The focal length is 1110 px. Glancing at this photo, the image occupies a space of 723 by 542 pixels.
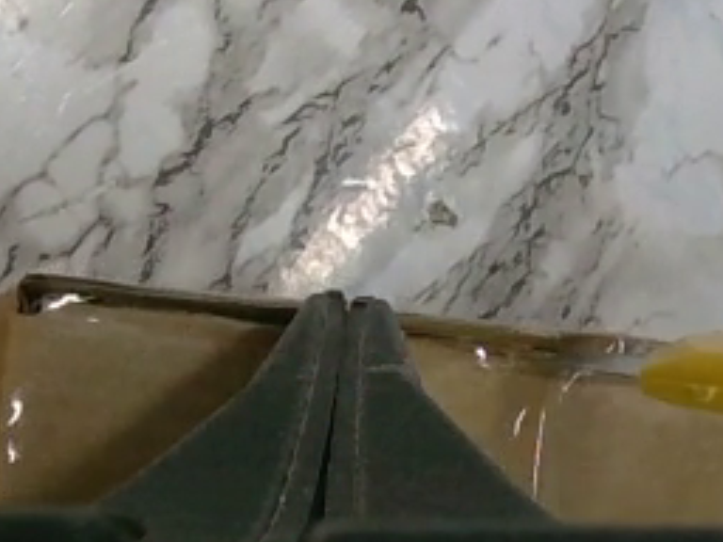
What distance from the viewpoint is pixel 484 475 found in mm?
88

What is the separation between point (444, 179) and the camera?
0.743 feet

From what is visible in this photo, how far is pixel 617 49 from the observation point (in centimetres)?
25.3

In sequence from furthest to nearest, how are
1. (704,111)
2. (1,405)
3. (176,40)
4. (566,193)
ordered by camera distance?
(704,111) > (566,193) > (176,40) > (1,405)

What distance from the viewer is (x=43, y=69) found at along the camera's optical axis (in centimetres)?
18.4

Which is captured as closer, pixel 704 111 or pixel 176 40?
pixel 176 40

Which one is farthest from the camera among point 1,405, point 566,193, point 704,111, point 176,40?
point 704,111

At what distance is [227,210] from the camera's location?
20.1cm

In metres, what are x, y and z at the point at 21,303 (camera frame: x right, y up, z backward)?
(-0.040, -0.004, -0.132)

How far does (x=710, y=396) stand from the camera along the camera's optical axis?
144mm

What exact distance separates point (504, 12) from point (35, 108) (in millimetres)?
104

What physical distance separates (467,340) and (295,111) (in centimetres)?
6.7

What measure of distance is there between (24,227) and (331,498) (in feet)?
0.374

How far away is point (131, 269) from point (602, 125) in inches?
4.57

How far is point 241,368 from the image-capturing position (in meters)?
0.138

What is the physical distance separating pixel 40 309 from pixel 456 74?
0.121 metres

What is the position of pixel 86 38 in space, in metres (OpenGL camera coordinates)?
(-0.047, 0.040, -0.188)

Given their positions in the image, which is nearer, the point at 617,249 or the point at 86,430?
the point at 86,430

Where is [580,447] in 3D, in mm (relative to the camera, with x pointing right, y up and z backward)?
(33, -27, -170)

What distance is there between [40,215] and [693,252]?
15.5 centimetres

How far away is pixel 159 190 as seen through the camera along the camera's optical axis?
0.638 feet

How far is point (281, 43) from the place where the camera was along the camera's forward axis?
20.8cm

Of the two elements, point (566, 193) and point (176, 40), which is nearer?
point (176, 40)
